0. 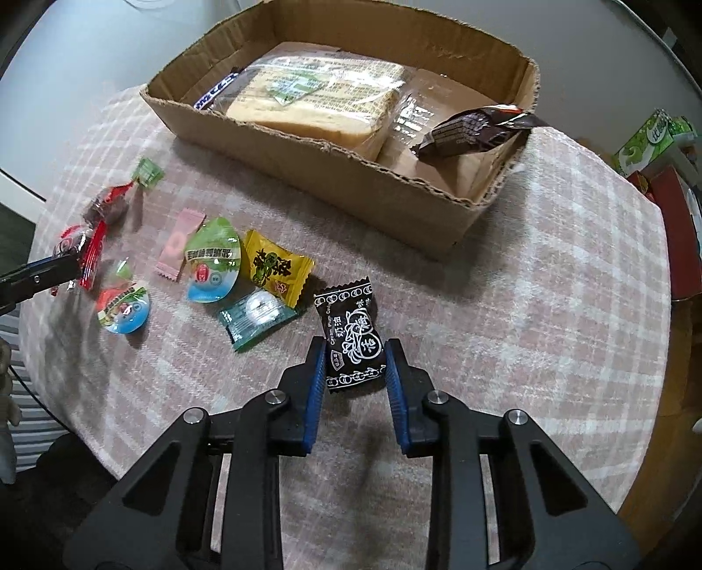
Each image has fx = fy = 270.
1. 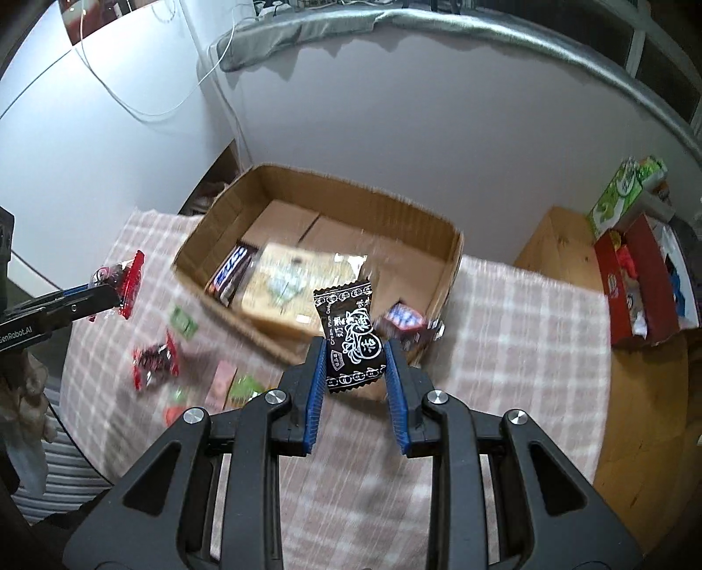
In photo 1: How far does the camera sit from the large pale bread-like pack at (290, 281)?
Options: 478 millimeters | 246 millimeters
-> 246 millimeters
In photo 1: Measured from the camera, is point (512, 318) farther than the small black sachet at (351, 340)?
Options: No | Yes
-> Yes
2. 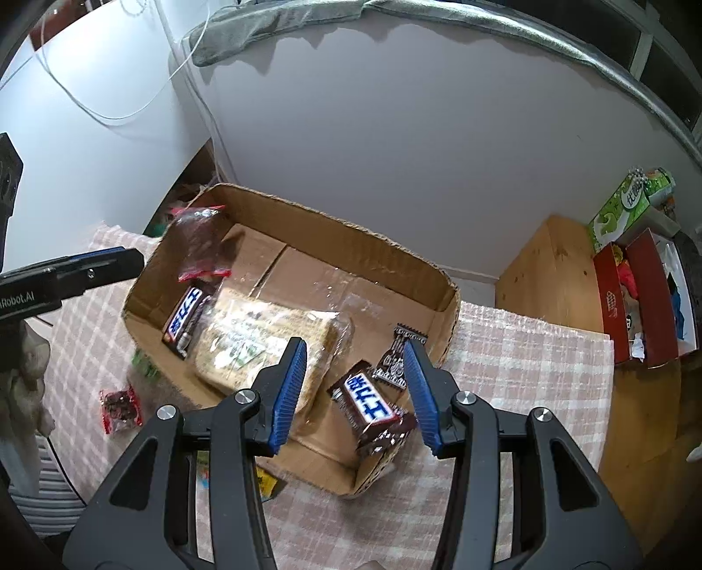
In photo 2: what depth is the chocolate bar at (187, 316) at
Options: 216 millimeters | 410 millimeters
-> 216 millimeters
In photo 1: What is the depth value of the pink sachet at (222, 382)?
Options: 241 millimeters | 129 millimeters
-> 241 millimeters
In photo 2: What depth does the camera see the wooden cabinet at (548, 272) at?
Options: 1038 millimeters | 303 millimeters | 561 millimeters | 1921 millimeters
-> 561 millimeters
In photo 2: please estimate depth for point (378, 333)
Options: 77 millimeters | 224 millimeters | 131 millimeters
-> 224 millimeters
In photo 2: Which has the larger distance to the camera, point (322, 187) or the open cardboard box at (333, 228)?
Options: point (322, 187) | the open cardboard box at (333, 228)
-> point (322, 187)
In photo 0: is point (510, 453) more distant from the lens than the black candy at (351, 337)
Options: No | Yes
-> No
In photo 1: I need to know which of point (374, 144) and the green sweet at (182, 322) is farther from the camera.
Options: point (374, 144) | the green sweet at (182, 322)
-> point (374, 144)
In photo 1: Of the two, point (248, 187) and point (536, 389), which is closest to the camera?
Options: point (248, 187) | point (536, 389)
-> point (536, 389)
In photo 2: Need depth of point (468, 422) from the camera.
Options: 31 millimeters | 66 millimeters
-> 66 millimeters
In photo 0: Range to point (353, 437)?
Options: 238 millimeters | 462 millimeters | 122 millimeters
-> 122 millimeters
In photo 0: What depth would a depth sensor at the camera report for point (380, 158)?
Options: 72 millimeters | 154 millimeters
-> 154 millimeters
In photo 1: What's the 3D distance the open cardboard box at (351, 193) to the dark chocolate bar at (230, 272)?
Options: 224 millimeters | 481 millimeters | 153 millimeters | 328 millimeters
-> 153 millimeters
